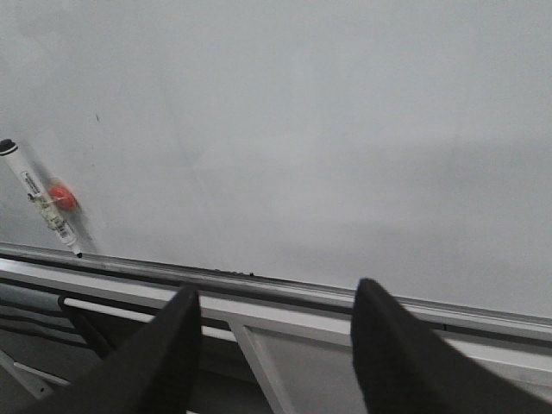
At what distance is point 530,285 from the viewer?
0.862ft

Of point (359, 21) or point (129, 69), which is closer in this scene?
point (359, 21)

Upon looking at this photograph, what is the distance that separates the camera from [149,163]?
32.9cm

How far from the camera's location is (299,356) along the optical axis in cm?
43.7

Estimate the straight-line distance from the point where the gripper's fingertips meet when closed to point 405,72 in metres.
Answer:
0.14

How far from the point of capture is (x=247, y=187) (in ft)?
1.00

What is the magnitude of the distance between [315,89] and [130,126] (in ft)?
0.49

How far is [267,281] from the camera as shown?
36.7 centimetres

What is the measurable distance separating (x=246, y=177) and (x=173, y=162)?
6.1cm

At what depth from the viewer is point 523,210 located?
0.23 meters

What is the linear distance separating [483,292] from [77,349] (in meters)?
0.64

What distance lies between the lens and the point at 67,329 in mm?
634

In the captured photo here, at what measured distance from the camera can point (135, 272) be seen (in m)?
0.44

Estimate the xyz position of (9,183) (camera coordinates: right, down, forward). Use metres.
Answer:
(-0.279, -0.015, 0.439)

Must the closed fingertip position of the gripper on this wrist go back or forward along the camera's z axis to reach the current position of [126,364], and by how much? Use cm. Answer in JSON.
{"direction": "back", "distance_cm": 4.3}

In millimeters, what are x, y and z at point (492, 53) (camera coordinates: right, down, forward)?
(95, -64, 190)

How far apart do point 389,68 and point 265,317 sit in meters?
0.27

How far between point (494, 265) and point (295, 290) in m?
0.16

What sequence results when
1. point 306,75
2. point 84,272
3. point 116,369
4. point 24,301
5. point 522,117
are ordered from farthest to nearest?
point 24,301 → point 84,272 → point 306,75 → point 522,117 → point 116,369

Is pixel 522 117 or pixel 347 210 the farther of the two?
pixel 347 210

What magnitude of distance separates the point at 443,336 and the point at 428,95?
0.678 feet

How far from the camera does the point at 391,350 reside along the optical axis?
0.278ft

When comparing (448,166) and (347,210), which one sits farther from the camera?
(347,210)

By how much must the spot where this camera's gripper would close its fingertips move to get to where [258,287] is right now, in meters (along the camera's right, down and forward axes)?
(-0.019, 0.047, 0.256)

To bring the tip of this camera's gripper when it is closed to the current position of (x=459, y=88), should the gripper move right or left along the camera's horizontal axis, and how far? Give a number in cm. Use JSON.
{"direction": "right", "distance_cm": 8.6}

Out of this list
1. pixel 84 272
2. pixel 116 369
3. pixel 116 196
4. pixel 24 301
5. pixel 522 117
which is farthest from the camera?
pixel 24 301

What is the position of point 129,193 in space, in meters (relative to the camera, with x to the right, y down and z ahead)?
(-0.129, -0.004, 0.365)
